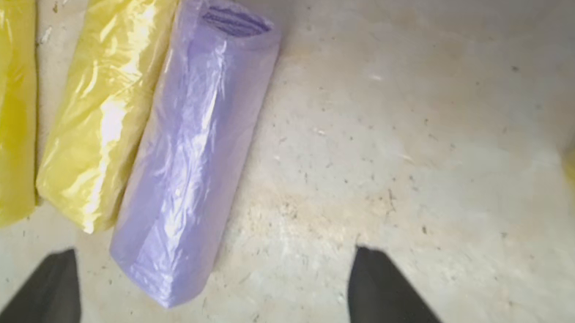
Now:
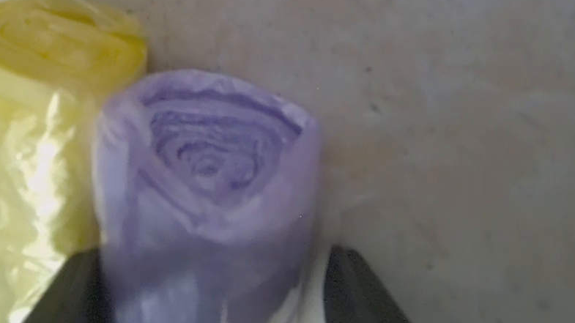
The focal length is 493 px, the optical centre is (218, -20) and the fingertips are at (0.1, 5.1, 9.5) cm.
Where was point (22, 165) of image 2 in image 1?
[134, 18]
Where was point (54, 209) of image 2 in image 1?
[144, 45]
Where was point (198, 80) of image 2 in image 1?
[223, 3]
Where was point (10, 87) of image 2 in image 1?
out of view
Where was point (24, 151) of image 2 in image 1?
[138, 10]
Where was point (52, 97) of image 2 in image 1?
out of view
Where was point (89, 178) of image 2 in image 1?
[170, 29]
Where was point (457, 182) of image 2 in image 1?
[340, 65]
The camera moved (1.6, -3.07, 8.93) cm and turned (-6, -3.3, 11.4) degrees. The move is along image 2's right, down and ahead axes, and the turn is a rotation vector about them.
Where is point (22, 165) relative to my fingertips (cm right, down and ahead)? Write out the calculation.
In image 1: (134, 18)
Lens distortion: small
Without the rotation = (134, 18) rotated by (6, 3.3, -11.4) degrees = (167, -21)
Disparity in y = -21 - 165 = -186 px
Pixels from centre = -21 - (-20) = -1 px
Depth = (focal length × move down - pixels from centre × move ahead) / disparity = (493 × (-3.07) - (-1) × 8.93) / (-186) = (-1513.51 - (-8.93)) / (-186) = -1504.58 / (-186) = 8.1 cm
Right of the camera ≈ -3.2 cm
Down from the camera ≈ 2.8 cm
From the fingertips = (right, down, depth) - fingertips = (-3.2, 2.8, 8.1) - (0.1, 5.1, 9.5) = (-3.3, -2.3, -1.4) cm
Between the fingers? no
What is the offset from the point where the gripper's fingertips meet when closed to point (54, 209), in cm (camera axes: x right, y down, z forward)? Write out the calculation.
In image 1: (144, 45)
Lens distortion: small
Without the rotation = (144, 45) rotated by (6, 3.3, -11.4) degrees = (182, 3)
Disparity in y = 3 - 209 = -206 px
Pixels from centre = 3 - (-20) = 23 px
Depth = (focal length × move down - pixels from centre × move ahead) / disparity = (493 × (-3.07) - 23 × 8.93) / (-206) = (-1513.51 - 205.39) / (-206) = -1718.9 / (-206) = 8.3 cm
Right of the camera ≈ -2.8 cm
Down from the camera ≈ 3.6 cm
From the fingertips = (right, down, depth) - fingertips = (-2.8, 3.6, 8.3) - (0.1, 5.1, 9.5) = (-2.9, -1.5, -1.2) cm
Between the fingers? no
